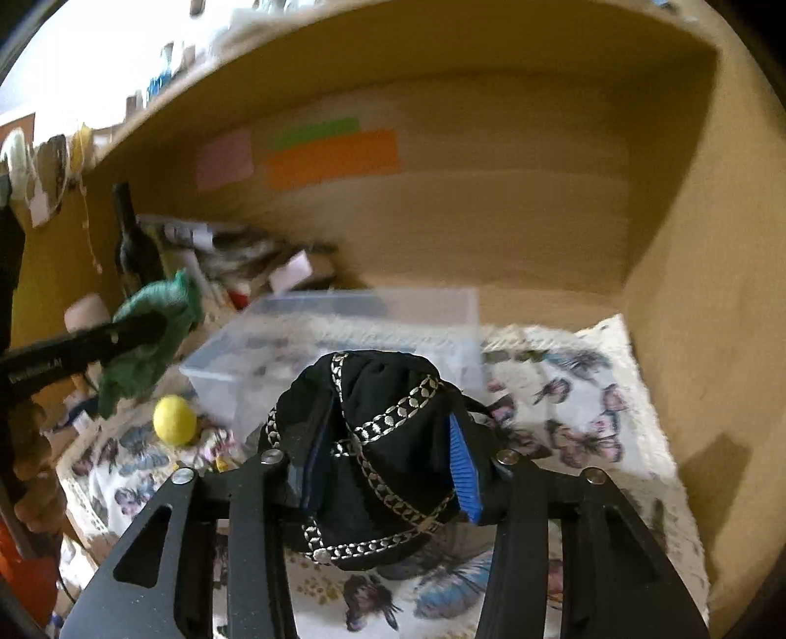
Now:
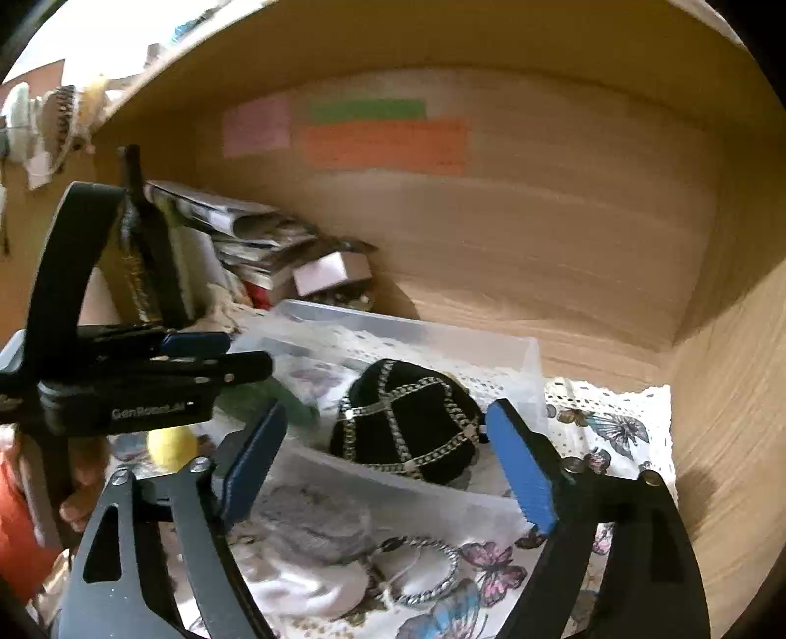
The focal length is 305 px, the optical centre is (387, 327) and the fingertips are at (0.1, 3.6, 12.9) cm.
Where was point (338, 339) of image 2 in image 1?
[310, 325]
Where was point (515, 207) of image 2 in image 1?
[448, 189]
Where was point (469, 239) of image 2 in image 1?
[412, 224]
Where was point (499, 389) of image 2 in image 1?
[455, 346]
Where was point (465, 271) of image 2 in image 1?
[413, 253]
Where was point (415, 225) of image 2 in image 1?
[366, 221]
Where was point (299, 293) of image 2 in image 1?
[274, 293]
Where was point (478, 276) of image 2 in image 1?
[425, 256]
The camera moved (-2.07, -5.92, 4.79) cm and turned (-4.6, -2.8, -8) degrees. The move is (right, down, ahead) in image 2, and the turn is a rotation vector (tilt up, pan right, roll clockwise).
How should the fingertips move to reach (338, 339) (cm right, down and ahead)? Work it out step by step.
Match in image 1: (310, 325)
Lens distortion: small
Without the rotation = (310, 325) rotated by (4.6, 2.8, 8) degrees = (328, 291)
Disparity in y = 291 - 339 = -48 px
Pixels from centre = 291 - 327 = -36 px
Depth = (focal length * move down - pixels from centre * move ahead) / disparity = (305 * (-5.92) - (-36) * 4.79) / (-48) = (-1805.6 - (-172.44)) / (-48) = -1633.16 / (-48) = 34.0 cm
Right of the camera ~ -5.6 cm
Down from the camera ~ 1.5 cm
From the fingertips = (right, down, depth) - fingertips = (-5.6, 1.5, 34.0) - (0.1, 3.6, 12.9) = (-5.7, -2.1, 21.1) cm
Between the fingers? no
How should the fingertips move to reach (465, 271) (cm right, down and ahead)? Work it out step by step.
Match in image 1: (413, 253)
Lens distortion: small
Without the rotation = (413, 253) rotated by (4.6, 2.8, 8) degrees = (441, 232)
Disparity in y = 232 - 271 = -39 px
Pixels from centre = 232 - 327 = -95 px
Depth = (focal length * move down - pixels from centre * move ahead) / disparity = (305 * (-5.92) - (-95) * 4.79) / (-39) = (-1805.6 - (-455.05)) / (-39) = -1350.55 / (-39) = 34.6 cm
Right of the camera ~ 9.2 cm
Down from the camera ~ -6.5 cm
From the fingertips = (right, down, depth) - fingertips = (9.2, -6.5, 34.6) - (0.1, 3.6, 12.9) = (9.1, -10.1, 21.7) cm
Between the fingers? no
